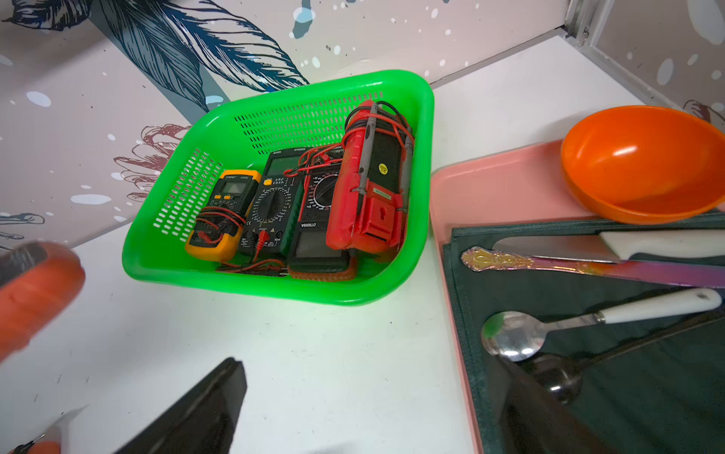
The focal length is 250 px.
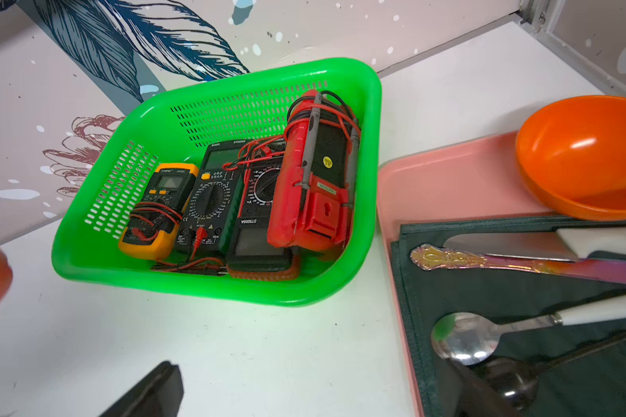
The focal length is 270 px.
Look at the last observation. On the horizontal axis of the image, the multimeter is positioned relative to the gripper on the left.
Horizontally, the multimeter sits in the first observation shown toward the left.
